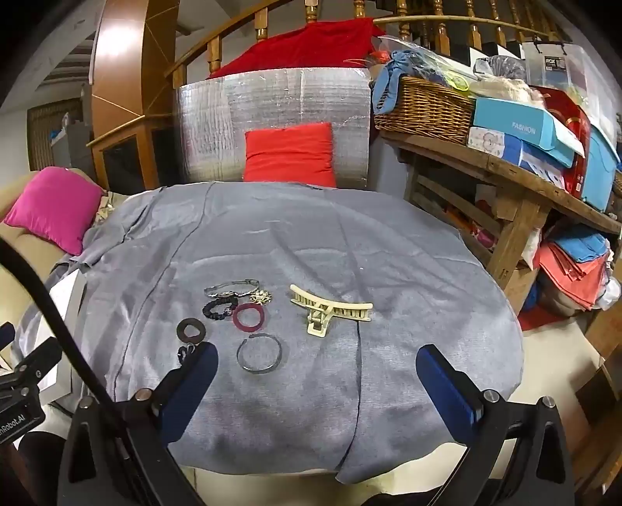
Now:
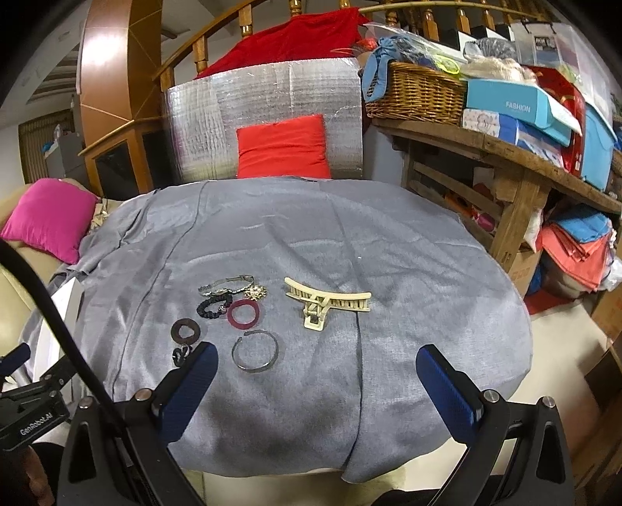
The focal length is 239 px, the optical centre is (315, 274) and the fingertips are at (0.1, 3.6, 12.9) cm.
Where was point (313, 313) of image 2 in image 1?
[316, 320]
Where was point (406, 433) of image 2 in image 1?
[399, 438]
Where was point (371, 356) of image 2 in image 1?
[370, 363]
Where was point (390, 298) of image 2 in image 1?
[389, 309]
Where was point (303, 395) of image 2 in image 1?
[304, 397]
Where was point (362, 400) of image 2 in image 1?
[360, 404]
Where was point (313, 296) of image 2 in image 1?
[317, 304]
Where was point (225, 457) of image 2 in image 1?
[225, 455]
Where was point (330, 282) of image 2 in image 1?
[333, 291]
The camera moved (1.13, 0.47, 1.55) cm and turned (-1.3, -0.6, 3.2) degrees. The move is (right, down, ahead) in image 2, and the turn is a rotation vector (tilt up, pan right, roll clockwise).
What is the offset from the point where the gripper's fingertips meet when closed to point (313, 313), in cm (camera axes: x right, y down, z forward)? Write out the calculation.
Same point in image 1: (316, 320)
Lens distortion: small
Corrected for the turn = (316, 320) rotated by (1.3, 0.6, -3.2) degrees = (321, 314)
Shift in x = 321 - 313 = 8 px, too small to triangulate
Depth ≈ 31.2 cm
Right of the camera = (x - centre x) × depth / focal length = (313 - 315) × 31.2 / 239 = -0.3 cm
Down from the camera = (y - centre y) × depth / focal length = (313 - 274) × 31.2 / 239 = 5.1 cm
Offset = (right, down, depth) - fingertips = (-0.3, 5.1, 31.2) - (0.1, 3.6, 12.9) = (-0.4, 1.5, 18.3) cm
If I closed now, would that point be between the fingertips? no
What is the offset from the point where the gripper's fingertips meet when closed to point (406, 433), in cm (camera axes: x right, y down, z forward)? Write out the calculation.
Same point in image 1: (399, 438)
Lens distortion: too large to triangulate
Depth ≈ 20.8 cm
Right of the camera ≈ 10.1 cm
Down from the camera ≈ 17.7 cm
Offset = (right, down, depth) - fingertips = (10.1, 17.7, 20.8) - (0.1, 3.6, 12.9) = (10.0, 14.1, 7.9) cm
If I closed now, would that point be between the fingertips? no
